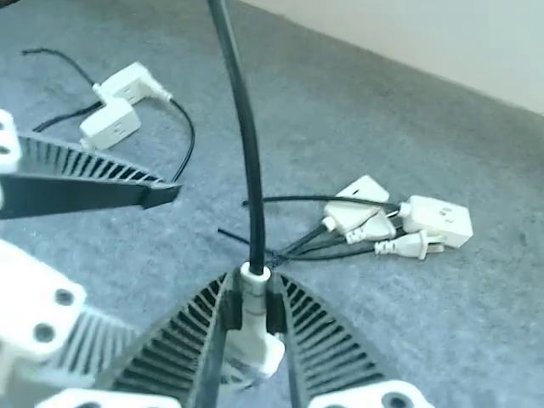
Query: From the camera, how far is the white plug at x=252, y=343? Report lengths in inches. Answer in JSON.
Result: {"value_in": 5.0}
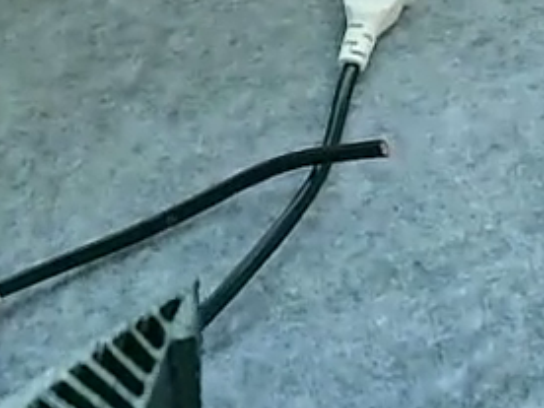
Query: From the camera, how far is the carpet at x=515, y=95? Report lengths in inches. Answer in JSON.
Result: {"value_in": 10.6}
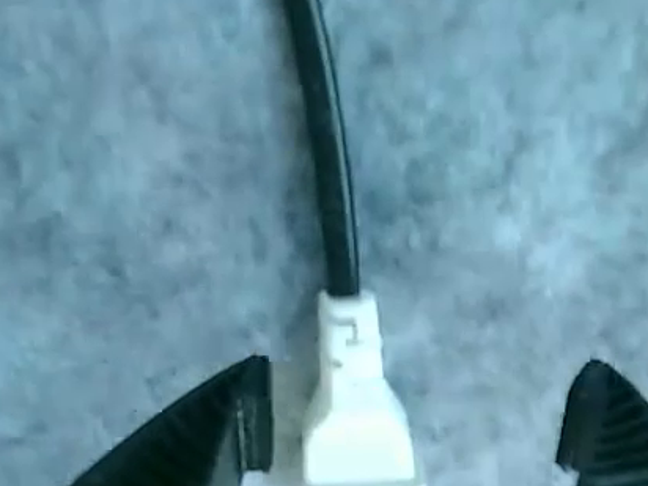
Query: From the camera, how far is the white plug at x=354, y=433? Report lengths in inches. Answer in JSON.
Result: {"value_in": 4.7}
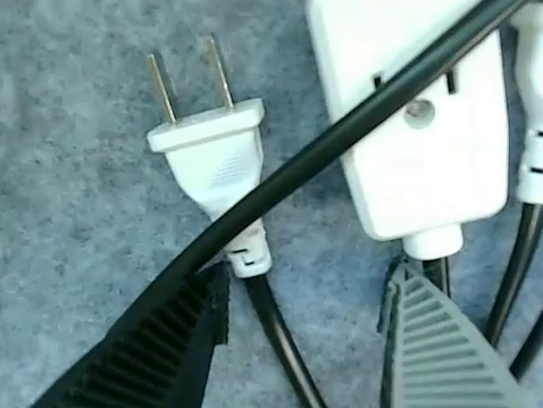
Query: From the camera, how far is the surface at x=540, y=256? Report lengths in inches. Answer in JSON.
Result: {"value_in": 4.3}
